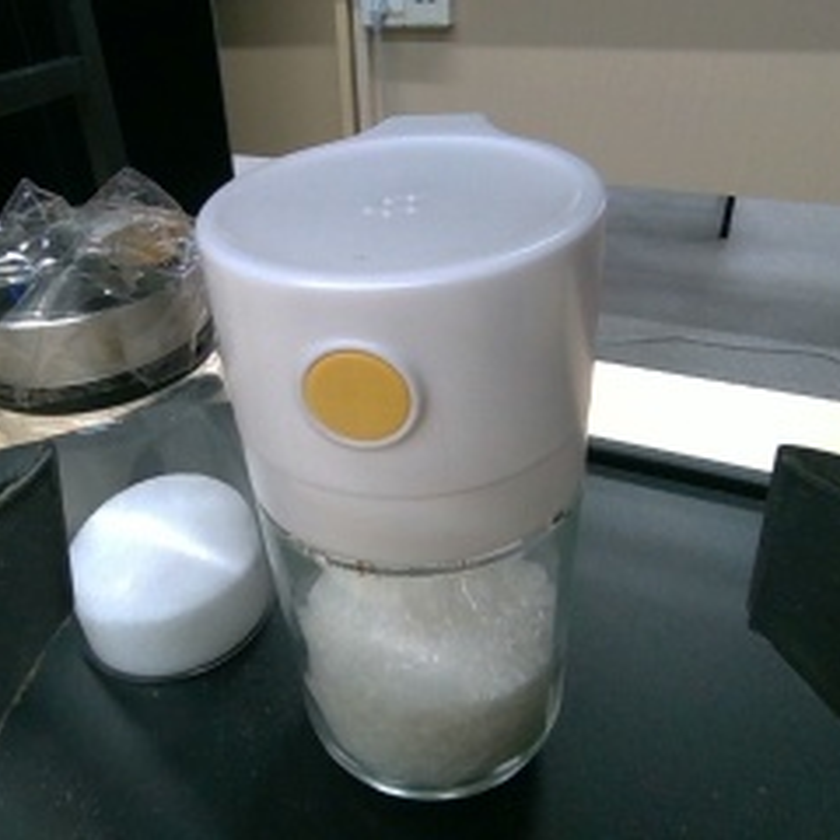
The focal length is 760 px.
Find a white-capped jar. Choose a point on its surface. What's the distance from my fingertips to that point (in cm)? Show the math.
Where the fingertips would meet: pixel (398, 479), depth ≈ 11.2 cm
White-capped jar: pixel (404, 474), depth ≈ 10.5 cm
Ahead = object depth - fingertip depth = 10.5 - 11.2 = -0.7 cm
Right of the fingertips ≈ 0.0 cm
Down from the fingertips ≈ -0.1 cm
Distance = √(ahead² + right² + down²) = √((-0.7)² + 0.0² + (-0.1)²) = 0.7 cm
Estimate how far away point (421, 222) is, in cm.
10.5
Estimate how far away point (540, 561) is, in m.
0.128
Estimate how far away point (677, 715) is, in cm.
18.1
